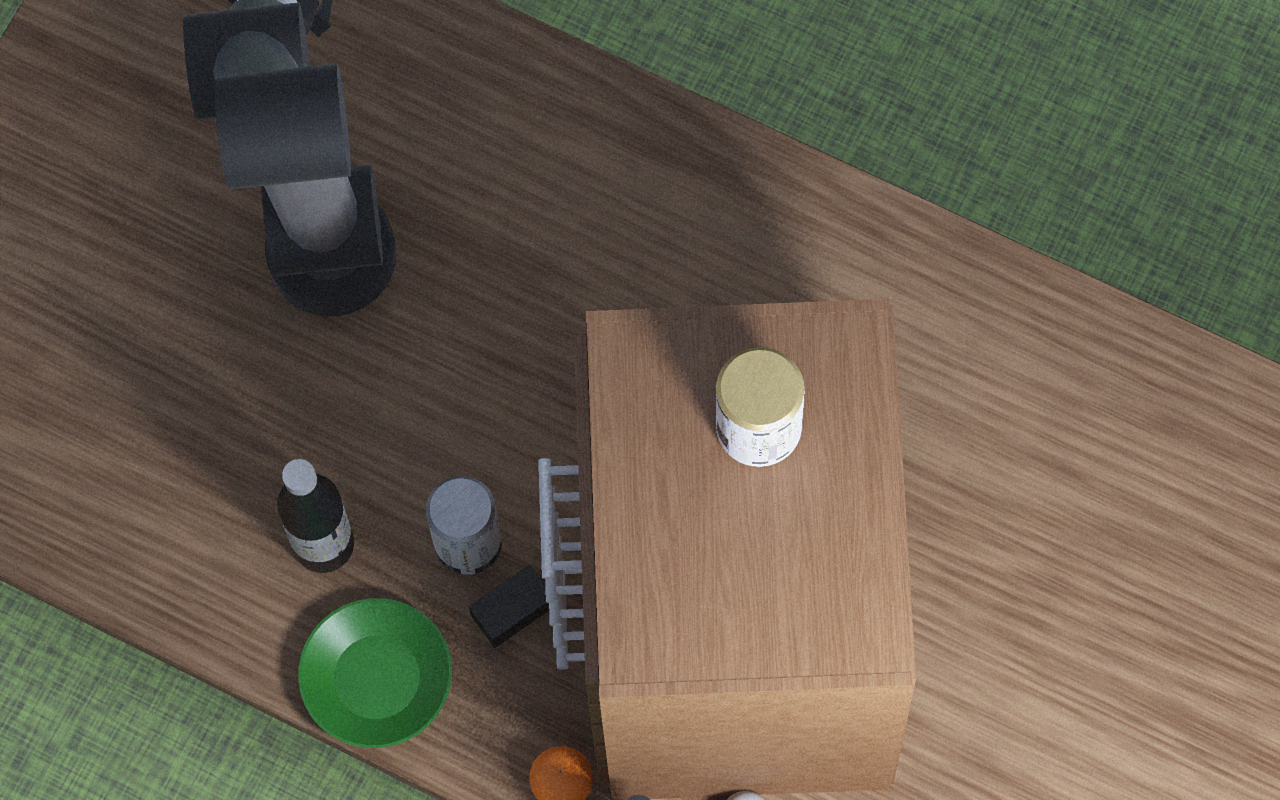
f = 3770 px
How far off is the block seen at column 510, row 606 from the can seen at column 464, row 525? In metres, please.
0.11
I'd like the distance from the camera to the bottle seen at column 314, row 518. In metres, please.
3.51
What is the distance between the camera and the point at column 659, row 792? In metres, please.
3.56
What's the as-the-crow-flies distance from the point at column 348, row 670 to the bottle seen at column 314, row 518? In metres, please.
0.19
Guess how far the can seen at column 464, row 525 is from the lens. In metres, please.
3.55
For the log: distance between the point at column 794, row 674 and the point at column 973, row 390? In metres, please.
0.60
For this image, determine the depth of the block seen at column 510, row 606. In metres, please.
3.61
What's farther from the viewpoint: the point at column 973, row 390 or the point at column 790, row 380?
point at column 973, row 390
